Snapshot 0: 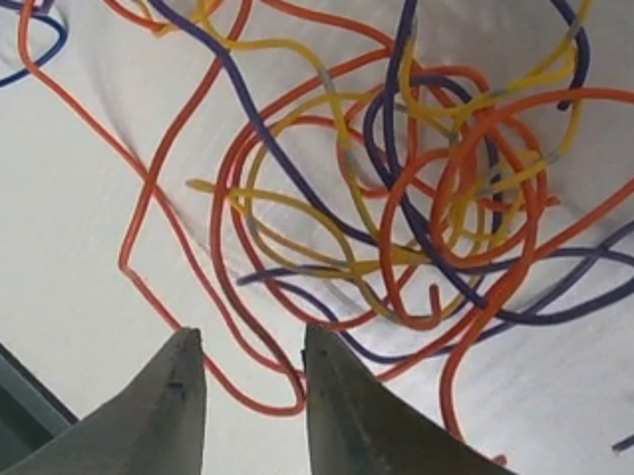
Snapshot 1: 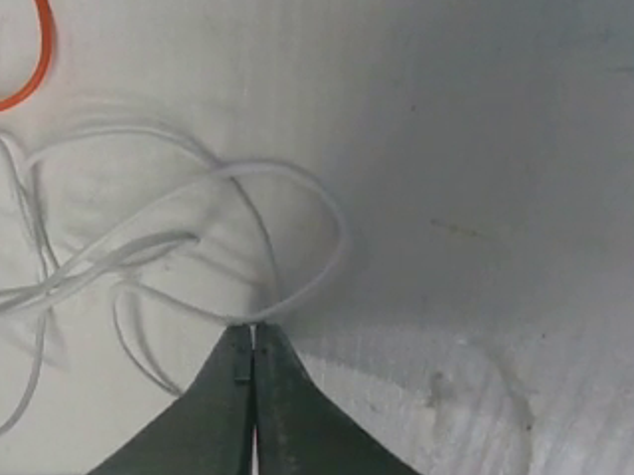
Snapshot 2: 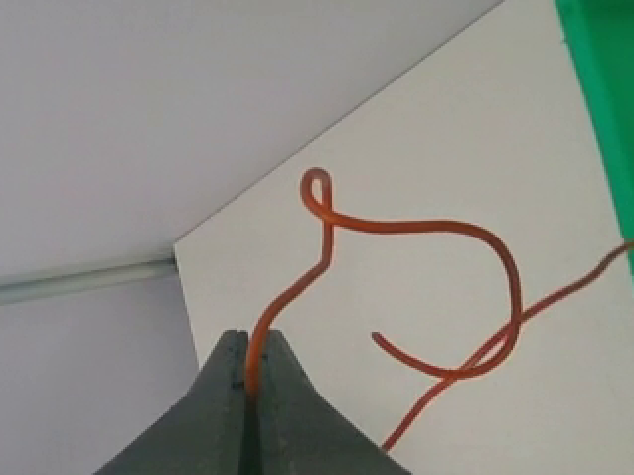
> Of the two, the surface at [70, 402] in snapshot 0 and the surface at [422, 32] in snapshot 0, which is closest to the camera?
The surface at [422, 32] in snapshot 0
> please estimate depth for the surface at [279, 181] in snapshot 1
137 millimetres
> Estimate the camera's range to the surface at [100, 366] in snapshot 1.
177 millimetres
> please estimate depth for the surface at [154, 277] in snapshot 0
221 millimetres
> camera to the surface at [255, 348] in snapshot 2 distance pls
127 millimetres
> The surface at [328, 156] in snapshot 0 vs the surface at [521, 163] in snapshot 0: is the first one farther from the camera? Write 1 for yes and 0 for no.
1
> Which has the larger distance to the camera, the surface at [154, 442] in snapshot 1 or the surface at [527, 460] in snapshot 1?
The surface at [527, 460] in snapshot 1
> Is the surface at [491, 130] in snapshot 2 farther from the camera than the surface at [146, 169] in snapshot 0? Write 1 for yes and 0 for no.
1
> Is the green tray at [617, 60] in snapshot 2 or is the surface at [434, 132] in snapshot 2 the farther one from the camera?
The surface at [434, 132] in snapshot 2
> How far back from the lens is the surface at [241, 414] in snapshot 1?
99 millimetres
